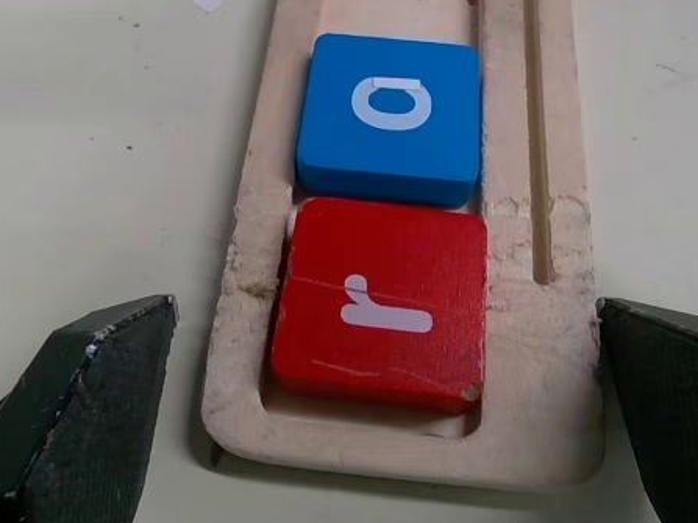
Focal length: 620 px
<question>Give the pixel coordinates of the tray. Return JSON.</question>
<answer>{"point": [548, 364]}</answer>
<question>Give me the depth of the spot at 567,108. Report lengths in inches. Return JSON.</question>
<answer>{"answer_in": 4.9}</answer>
